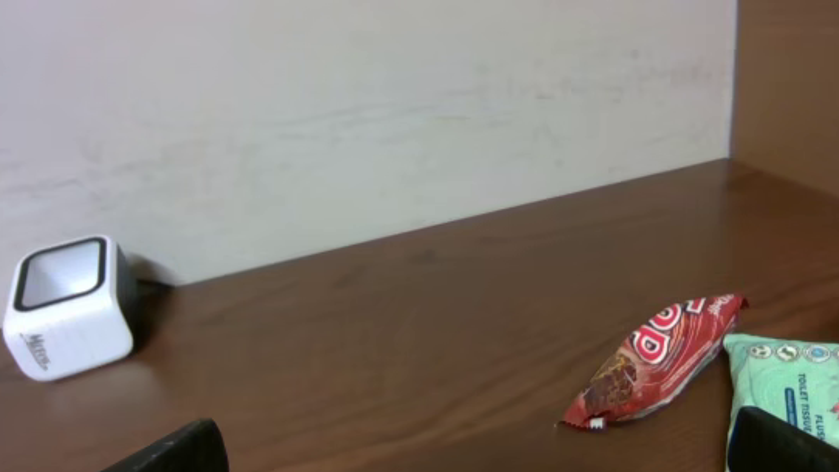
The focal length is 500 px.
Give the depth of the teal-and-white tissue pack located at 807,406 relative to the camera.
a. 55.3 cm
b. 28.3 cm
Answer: b
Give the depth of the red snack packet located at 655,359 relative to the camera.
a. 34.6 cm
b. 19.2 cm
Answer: a
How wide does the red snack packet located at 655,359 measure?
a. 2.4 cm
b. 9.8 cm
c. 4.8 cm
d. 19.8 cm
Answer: c
